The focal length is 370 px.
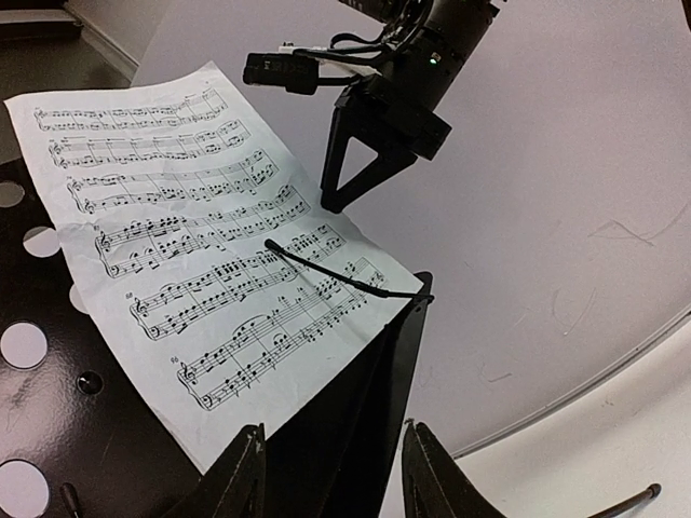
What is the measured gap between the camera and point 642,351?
44.8 centimetres

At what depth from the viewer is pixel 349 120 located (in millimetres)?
243

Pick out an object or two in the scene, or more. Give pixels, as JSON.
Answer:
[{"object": "thin retainer wire", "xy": [324, 268]}]

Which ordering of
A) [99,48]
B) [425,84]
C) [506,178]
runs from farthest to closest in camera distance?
[99,48] > [506,178] > [425,84]

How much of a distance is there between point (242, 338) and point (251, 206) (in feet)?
0.37

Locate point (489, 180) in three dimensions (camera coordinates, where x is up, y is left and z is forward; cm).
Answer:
(10.1, -21.6, 47.7)

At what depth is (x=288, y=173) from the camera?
286 millimetres

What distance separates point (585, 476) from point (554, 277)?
0.31 m

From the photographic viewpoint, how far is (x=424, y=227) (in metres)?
0.53

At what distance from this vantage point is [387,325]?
23.2 centimetres

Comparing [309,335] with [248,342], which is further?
[309,335]

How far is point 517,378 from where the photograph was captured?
584 millimetres

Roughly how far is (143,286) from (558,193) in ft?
1.68

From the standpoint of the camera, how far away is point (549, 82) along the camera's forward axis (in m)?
0.39

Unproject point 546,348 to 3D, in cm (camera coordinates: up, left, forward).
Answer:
(-16.3, -36.2, 54.3)

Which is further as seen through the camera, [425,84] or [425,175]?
[425,175]

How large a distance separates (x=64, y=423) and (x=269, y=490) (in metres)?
0.08

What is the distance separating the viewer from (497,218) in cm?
49.4
